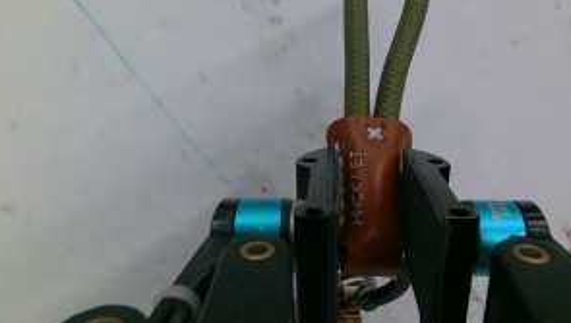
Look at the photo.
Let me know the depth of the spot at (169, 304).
0.067 m
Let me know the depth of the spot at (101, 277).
0.141 m
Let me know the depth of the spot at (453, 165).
0.162 m
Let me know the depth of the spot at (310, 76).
0.172 m
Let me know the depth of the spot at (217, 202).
0.151 m
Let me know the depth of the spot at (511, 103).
0.174 m
